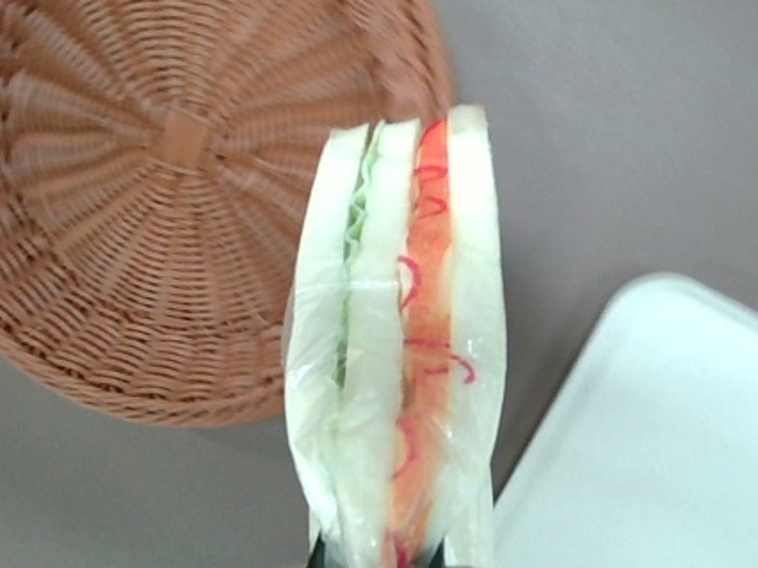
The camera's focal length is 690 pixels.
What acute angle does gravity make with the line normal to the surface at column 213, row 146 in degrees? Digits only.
0
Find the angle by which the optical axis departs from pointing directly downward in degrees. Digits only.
14
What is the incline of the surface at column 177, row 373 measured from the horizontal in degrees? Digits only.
57
